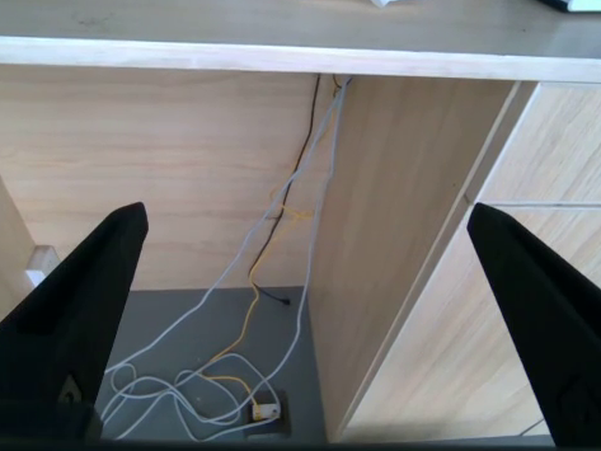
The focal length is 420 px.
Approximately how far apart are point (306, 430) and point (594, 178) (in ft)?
2.851

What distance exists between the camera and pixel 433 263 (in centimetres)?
47.9

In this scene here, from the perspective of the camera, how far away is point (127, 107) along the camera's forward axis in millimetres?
820

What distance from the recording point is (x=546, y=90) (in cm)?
32.4

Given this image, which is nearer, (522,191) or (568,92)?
(568,92)

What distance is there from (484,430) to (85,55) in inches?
38.76

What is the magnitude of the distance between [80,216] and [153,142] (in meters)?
0.295

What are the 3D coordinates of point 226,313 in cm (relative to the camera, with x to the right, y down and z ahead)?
(-20.5, 25.0, 118.9)

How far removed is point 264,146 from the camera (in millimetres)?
908

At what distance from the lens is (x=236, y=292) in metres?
1.233

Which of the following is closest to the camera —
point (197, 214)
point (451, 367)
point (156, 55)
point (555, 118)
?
point (156, 55)

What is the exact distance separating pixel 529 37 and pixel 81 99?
75.7 centimetres

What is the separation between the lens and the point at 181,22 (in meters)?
0.295

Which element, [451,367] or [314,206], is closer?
[451,367]

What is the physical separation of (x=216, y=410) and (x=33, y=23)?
95.9 cm

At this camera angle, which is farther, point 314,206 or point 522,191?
point 314,206

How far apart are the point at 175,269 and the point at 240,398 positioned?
0.384 metres

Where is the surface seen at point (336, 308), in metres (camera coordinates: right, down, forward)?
(0.077, 0.179, 0.913)

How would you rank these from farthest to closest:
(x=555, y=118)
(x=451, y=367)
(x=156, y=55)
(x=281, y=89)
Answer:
(x=281, y=89), (x=451, y=367), (x=555, y=118), (x=156, y=55)

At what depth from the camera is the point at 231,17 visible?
308mm

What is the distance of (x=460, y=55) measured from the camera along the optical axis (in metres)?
0.295

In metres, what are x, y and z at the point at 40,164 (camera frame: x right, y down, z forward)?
(-0.555, -0.129, 0.891)

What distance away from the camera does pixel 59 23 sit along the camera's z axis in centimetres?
27.8
